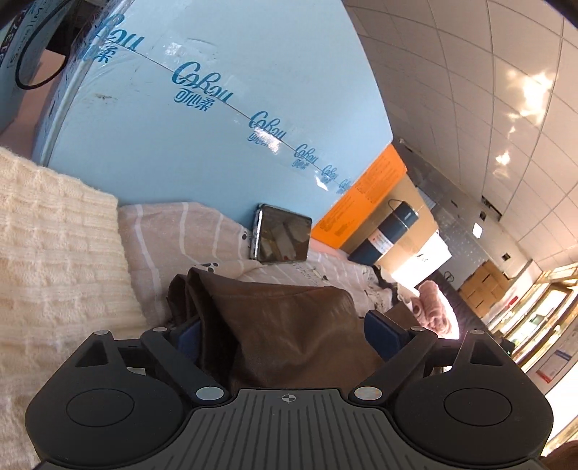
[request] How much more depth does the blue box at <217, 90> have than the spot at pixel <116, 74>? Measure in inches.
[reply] 2 inches
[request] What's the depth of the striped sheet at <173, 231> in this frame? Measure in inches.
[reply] 8 inches
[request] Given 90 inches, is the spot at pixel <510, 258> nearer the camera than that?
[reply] Nope
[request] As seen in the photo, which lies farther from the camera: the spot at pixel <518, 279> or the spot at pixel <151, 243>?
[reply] The spot at pixel <518, 279>
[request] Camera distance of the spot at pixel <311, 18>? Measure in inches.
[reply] 6 inches
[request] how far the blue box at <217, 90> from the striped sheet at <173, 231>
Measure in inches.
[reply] 5 inches
